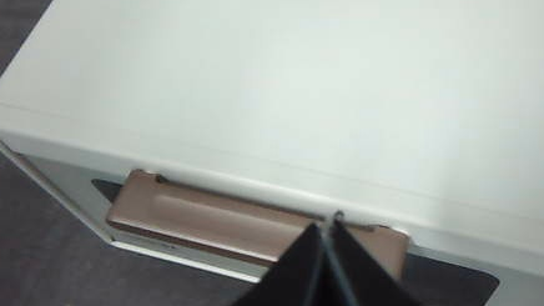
how much further does the gripper need to advance to be level with the beige bar handle at pixel column 246, row 229
Measure in mm. Answer in JSON.
Answer: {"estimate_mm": 97}
gripper to the beige bar handle at pixel column 246, row 229: go left or go right? Answer in JSON.
Answer: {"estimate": "left"}
